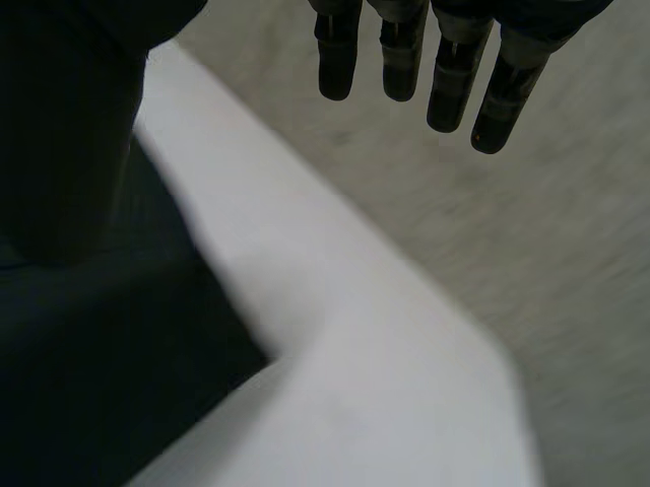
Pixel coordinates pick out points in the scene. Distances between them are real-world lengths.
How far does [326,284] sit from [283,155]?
0.274 meters

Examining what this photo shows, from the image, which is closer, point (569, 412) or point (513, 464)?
point (513, 464)

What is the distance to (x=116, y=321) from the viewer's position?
0.767 ft

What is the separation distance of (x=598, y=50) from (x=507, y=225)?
24.9 cm

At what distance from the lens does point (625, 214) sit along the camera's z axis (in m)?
0.541

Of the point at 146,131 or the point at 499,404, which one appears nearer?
the point at 146,131

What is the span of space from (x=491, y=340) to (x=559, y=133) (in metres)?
0.326

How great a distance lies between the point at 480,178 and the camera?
1.924ft

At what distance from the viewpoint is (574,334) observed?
60.8 cm

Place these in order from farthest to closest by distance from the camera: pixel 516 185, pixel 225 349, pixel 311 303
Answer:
pixel 516 185 → pixel 311 303 → pixel 225 349

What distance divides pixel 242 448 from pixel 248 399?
32 millimetres

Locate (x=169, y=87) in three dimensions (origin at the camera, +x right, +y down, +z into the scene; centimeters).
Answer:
(-19.5, -19.6, 51.0)

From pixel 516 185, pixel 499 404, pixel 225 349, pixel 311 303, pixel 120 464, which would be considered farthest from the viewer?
pixel 516 185

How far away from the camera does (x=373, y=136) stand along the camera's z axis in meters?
0.618

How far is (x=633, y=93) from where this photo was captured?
50.0 cm

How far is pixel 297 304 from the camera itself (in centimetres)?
36.1

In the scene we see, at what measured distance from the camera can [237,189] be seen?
438 mm

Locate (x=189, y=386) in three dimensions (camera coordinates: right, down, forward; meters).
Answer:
(-0.078, 0.086, 0.235)

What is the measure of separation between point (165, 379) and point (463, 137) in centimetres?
51.2

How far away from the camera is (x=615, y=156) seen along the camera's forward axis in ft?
1.723

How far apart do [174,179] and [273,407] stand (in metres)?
0.226

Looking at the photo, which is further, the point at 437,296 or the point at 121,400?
the point at 437,296

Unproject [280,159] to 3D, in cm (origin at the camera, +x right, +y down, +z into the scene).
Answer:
(-6.0, -11.9, 59.3)
